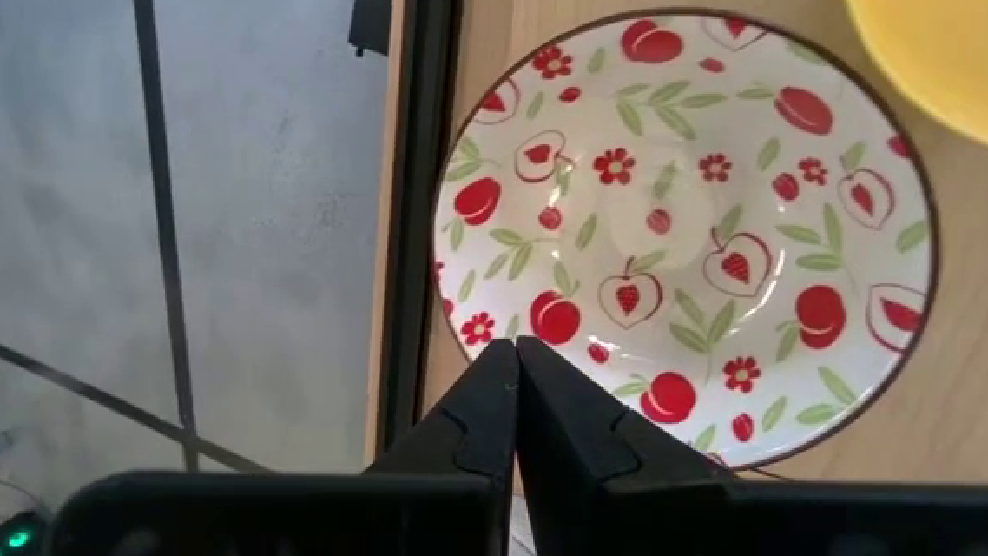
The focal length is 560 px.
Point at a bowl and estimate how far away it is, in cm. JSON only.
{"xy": [686, 226], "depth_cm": 17.9}
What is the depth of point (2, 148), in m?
1.90
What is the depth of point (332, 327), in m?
1.50
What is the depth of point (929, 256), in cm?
11.8
